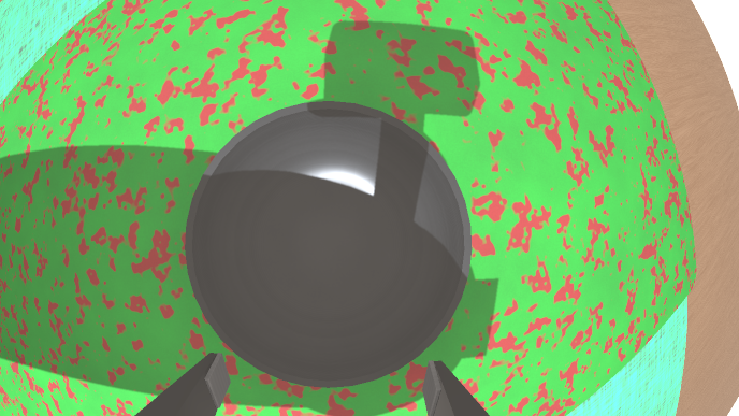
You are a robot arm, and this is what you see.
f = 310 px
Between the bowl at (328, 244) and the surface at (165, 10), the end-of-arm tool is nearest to the bowl.
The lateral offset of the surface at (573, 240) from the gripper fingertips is 12.8 centimeters to the right.
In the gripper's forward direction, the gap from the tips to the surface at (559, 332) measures 3.3 centimeters.
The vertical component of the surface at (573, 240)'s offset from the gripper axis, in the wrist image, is 3.6 centimeters up.
